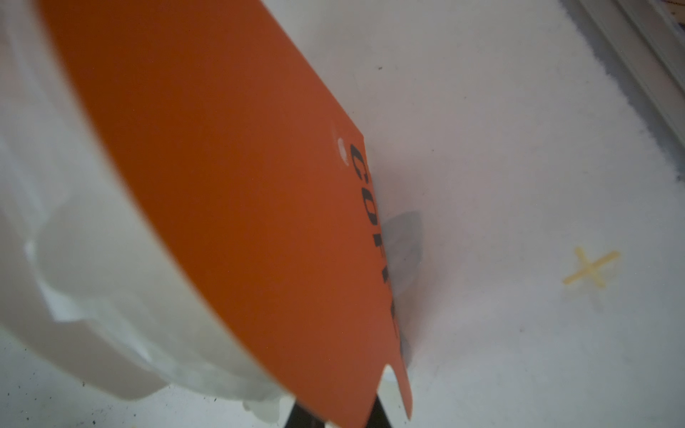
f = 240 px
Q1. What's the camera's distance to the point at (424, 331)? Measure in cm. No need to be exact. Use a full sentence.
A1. From where the picture was taken, the point at (424, 331) is about 13 cm away.

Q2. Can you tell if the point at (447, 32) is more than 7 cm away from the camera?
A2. yes

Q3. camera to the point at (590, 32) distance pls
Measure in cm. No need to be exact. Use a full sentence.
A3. From the lens, the point at (590, 32) is about 11 cm away.

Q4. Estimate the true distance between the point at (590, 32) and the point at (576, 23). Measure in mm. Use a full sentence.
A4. A straight line from the point at (590, 32) to the point at (576, 23) would be 7 mm long.

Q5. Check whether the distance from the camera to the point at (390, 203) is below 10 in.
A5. yes

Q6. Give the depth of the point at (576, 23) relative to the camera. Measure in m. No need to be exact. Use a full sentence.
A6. The point at (576, 23) sits 0.12 m from the camera.

